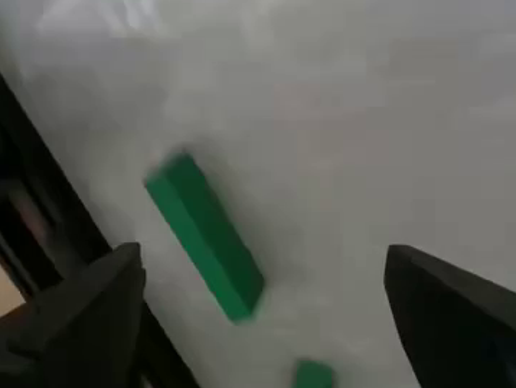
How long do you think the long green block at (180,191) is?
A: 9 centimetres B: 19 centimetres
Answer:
A
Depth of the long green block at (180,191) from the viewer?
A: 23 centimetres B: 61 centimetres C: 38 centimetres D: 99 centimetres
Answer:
A
